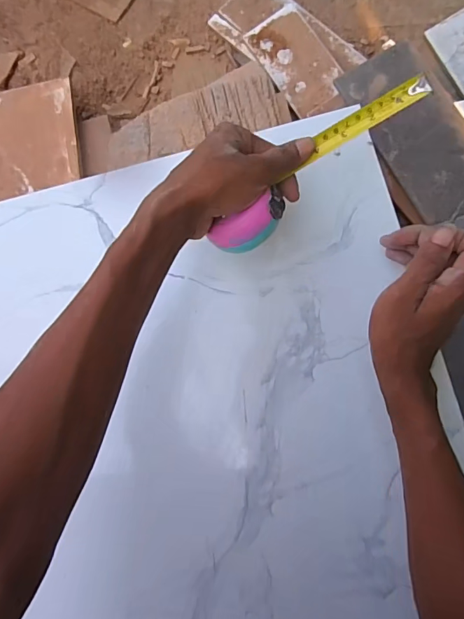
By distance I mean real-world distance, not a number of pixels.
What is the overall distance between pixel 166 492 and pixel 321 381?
0.590 feet

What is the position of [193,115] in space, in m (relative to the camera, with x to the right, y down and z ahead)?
(-0.042, -0.214, 0.453)

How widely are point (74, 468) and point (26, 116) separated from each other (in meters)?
0.453

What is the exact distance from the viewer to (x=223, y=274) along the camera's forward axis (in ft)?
1.412

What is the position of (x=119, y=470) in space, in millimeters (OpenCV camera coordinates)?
(-105, 148, 434)

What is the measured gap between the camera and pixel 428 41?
0.526 meters

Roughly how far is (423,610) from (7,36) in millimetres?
793

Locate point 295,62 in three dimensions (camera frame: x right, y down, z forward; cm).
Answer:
(8.3, -32.3, 52.7)

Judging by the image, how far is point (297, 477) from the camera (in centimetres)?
42.6

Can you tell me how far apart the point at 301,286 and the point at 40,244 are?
275 mm

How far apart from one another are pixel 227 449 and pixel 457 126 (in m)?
0.419

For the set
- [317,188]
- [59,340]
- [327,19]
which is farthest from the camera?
[327,19]

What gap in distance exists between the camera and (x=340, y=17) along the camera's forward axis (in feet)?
1.803

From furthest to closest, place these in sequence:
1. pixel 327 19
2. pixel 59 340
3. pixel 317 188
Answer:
pixel 327 19 > pixel 317 188 > pixel 59 340

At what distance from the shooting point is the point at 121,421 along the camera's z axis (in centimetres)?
43.6

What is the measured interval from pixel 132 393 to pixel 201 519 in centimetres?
13.2

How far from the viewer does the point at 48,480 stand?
25.8 centimetres

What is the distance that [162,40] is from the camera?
0.565m

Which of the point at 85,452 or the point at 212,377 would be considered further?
the point at 212,377

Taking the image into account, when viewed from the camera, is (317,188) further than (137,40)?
No

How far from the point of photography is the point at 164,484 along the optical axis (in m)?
0.436

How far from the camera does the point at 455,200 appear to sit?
452 mm

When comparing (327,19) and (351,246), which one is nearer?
(351,246)
